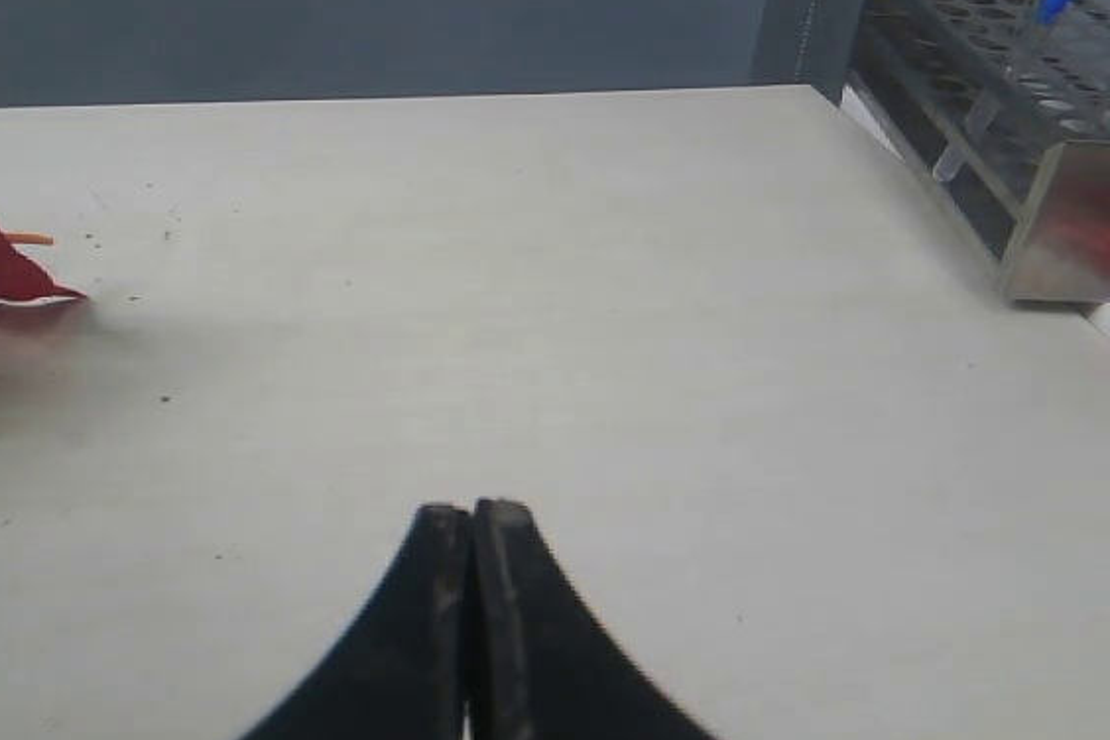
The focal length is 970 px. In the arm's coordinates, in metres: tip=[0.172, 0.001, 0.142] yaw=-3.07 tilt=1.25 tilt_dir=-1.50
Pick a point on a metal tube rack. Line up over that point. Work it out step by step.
Metal tube rack: at (1002, 99)
Where the gripper would land: below the image
Gap right in the image ≈ 0.251 m
Gap up in the image ≈ 0.348 m
Image right, in the arm's axes = (cos(yaw), sin(yaw)) = (cos(-3.07), sin(-3.07)) = (-0.997, -0.072)
Image up, in the arm's axes = (-sin(yaw), cos(yaw)) = (0.072, -0.997)
Move = gap right × image right + gap up × image up = 0.251 × (-0.997, -0.072) + 0.348 × (0.072, -0.997) = (-0.225, -0.365) m
Target = tip + move = (0.172, 0.001) + (-0.225, -0.365) = (-0.053, -0.364) m
Length of the move = √((-0.225)² + (-0.365)²) = 0.429 m
Lined up before moving (within 0.02 m)? 0.429 ≥ 0.02, so no
